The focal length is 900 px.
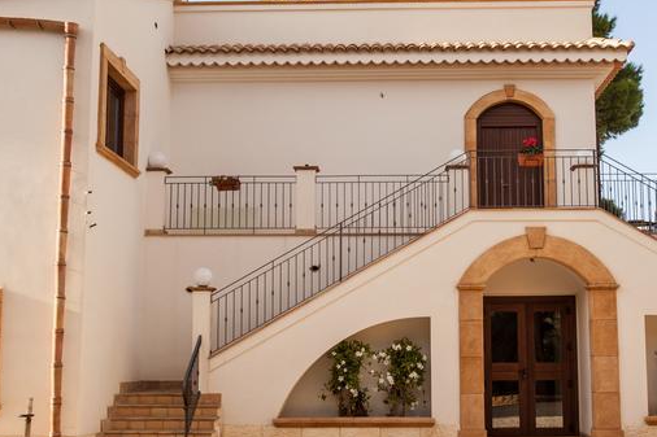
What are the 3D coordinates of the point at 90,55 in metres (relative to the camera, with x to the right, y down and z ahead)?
(-2.99, -2.06, 11.61)

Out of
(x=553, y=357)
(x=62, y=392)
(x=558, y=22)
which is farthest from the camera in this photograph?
(x=558, y=22)

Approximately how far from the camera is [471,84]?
596 inches

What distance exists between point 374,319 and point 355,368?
83cm

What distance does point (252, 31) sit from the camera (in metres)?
16.5

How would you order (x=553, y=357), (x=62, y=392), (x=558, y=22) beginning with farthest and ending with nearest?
(x=558, y=22) → (x=553, y=357) → (x=62, y=392)

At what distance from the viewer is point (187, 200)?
49.0ft

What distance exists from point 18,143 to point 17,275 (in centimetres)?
164

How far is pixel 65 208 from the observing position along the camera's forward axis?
11.1 metres

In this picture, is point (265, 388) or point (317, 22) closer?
point (265, 388)

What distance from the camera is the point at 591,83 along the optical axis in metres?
15.1

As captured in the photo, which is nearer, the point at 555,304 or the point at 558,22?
the point at 555,304

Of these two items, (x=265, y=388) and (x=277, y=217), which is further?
(x=277, y=217)

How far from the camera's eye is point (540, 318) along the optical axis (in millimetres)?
13527

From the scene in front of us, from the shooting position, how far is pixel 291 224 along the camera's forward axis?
47.8ft

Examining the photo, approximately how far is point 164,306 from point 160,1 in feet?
16.6

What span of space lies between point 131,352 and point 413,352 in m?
4.05

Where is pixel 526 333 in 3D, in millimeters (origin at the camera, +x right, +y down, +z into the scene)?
(3003, 1750, 13446)

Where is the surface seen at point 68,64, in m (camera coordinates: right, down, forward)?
(-3.21, -1.91, 11.42)

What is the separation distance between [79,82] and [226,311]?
408 cm

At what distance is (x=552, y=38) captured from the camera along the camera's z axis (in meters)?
16.0

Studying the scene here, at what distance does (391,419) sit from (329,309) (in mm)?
1716

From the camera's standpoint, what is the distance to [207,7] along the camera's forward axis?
16.5 meters
